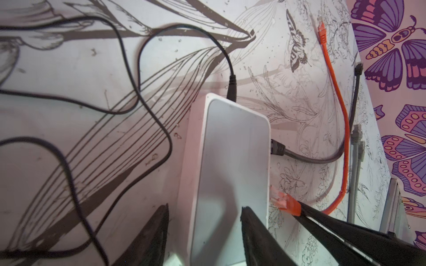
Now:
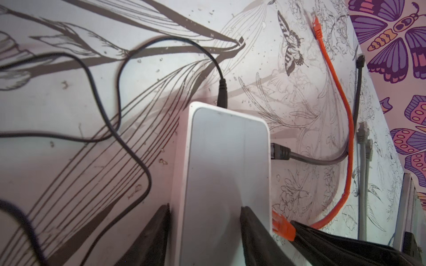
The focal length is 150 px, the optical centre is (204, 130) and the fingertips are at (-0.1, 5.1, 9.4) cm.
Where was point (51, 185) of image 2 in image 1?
[79, 142]
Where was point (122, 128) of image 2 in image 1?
[143, 99]
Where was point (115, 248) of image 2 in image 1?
[131, 208]
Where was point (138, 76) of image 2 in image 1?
[159, 53]
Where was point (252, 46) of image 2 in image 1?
[262, 39]
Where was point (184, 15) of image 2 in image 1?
[202, 1]
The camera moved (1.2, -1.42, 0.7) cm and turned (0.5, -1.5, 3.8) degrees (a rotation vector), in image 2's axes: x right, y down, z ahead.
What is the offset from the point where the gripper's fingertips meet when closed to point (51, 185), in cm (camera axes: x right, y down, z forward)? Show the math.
Same point in image 1: (79, 142)
Lens distortion: small
Without the rotation = (79, 142) rotated by (-0.5, 1.5, -3.8) degrees = (86, 151)
Parallax in x = 86 - 51 = 35 px
Pixels from centre = 86 - 204 = -118 px
Depth = (focal length × move right - pixels from centre × move ahead) / parallax = (150 × 1.2 - (-118) × 0.7) / 35 = (180 - (-82.6)) / 35 = 262.6 / 35 = 7.5 cm
Right of the camera ≈ -7.7 cm
Down from the camera ≈ 2.6 cm
From the fingertips = (right, down, depth) - fingertips = (-7.7, 2.6, 7.5) - (-0.1, 5.1, 9.4) = (-7.6, -2.5, -1.9) cm
Between the fingers? no
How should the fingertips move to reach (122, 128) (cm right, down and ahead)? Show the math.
Same point in image 1: (143, 99)
Lens distortion: small
Without the rotation = (143, 99) rotated by (-0.5, 1.5, -3.8) degrees = (146, 105)
Parallax in x = 146 - 122 = 24 px
Pixels from centre = 146 - 204 = -58 px
Depth = (focal length × move right - pixels from centre × move ahead) / parallax = (150 × 1.2 - (-58) × 0.7) / 24 = (180 - (-40.6)) / 24 = 220.6 / 24 = 9.2 cm
Right of the camera = (x - centre x) × depth / focal length = (122 - 204) × 9.2 / 150 = -5.0 cm
Down from the camera = (y - centre y) × depth / focal length = (128 - 130) × 9.2 / 150 = -0.1 cm
From the fingertips = (right, down, depth) - fingertips = (-5.0, -0.1, 9.2) - (-0.1, 5.1, 9.4) = (-4.9, -5.2, -0.2) cm
Between the fingers? no
